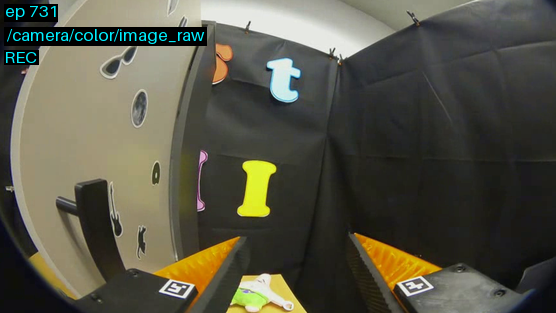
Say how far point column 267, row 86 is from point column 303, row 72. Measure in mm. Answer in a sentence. My estimate is 266 millimeters.
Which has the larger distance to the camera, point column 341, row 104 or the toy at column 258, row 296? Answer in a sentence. My answer is point column 341, row 104.
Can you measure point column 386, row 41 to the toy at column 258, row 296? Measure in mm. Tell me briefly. Looks like 1381 millimeters.
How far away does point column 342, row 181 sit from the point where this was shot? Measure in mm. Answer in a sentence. The camera is 1031 millimeters from point column 342, row 181.
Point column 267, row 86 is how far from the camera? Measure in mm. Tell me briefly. 1030 millimeters.
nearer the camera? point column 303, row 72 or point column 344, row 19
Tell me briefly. Point column 303, row 72, I think.
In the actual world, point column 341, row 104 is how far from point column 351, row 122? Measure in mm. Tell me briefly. Approximately 180 millimeters.
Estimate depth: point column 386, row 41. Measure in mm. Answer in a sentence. It's roughly 774 millimeters from the lens.
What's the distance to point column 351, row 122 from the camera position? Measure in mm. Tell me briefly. Roughly 1020 millimeters from the viewpoint.
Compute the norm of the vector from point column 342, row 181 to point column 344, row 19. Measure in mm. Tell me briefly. Approximately 1641 millimeters.
